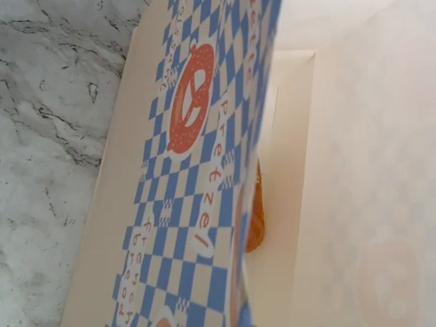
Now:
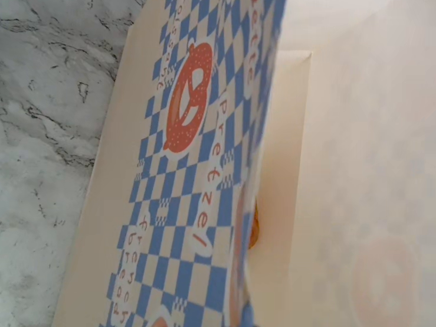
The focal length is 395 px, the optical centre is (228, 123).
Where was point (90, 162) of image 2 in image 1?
[99, 161]
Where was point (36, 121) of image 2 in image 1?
[47, 121]
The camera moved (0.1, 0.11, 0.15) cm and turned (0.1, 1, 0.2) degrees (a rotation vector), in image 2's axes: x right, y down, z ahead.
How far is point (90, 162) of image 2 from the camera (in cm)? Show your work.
Same point in image 1: (99, 161)
Lens distortion: small
Without the rotation = (99, 161) rotated by (-0.1, -1, -0.2) degrees = (91, 162)
Parallax in x = 91 - 90 = 1 px, too small to triangulate
Depth by eye ≈ 31.1 cm
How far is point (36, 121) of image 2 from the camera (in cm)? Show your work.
Same point in image 1: (47, 121)
Lens distortion: small
Without the rotation = (47, 121) rotated by (-0.1, -1, -0.2) degrees = (39, 122)
Parallax in x = 39 - 36 = 3 px, too small to triangulate
Depth by eye ≈ 30.1 cm
